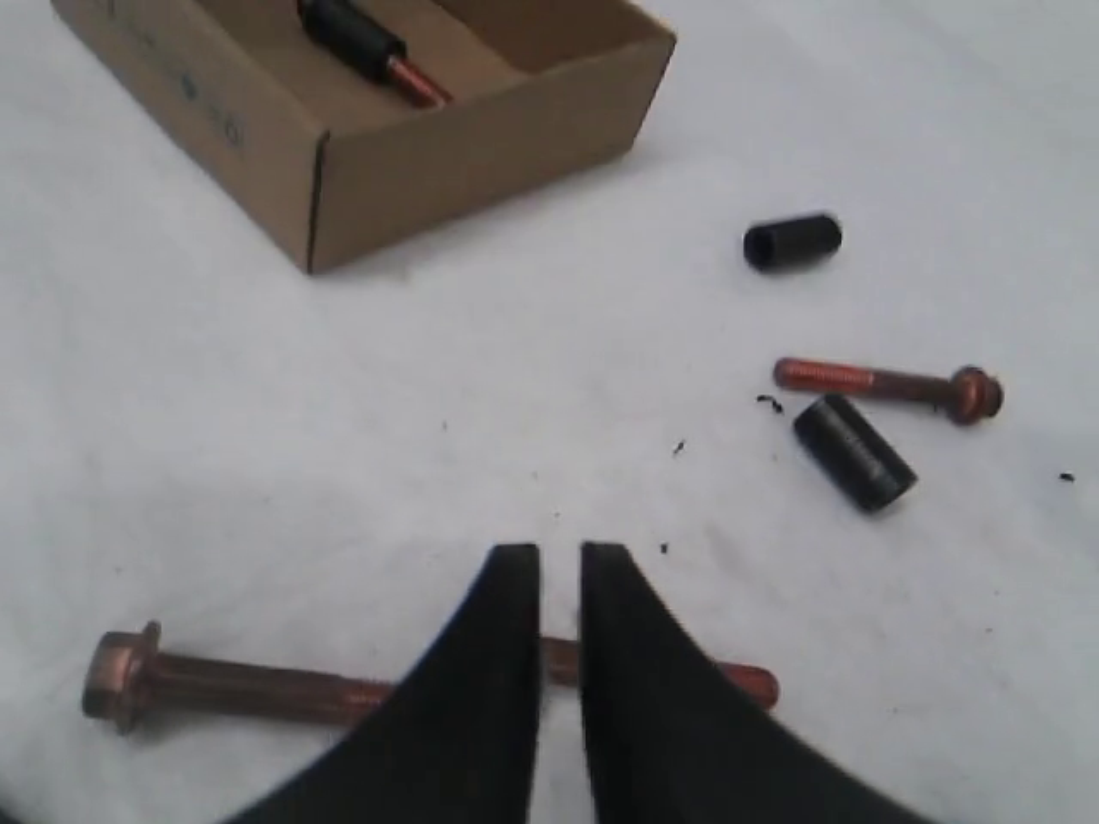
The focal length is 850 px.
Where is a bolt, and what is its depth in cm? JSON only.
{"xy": [971, 395], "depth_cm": 27.1}
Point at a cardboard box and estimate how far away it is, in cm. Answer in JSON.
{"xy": [337, 167], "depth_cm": 21.7}
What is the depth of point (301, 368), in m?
0.221
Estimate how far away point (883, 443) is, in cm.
24.1
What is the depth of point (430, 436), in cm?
21.8
